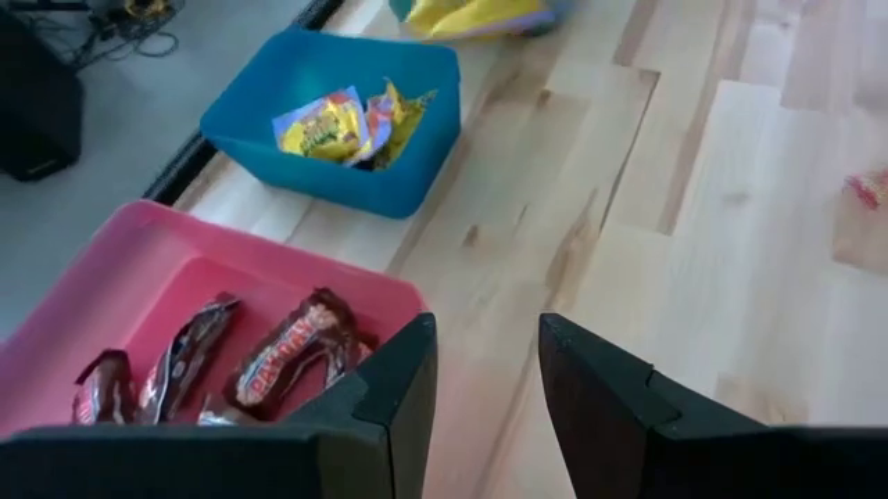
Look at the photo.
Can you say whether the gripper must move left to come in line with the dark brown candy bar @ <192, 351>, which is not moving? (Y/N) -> Y
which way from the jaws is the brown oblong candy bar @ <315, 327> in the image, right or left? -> left
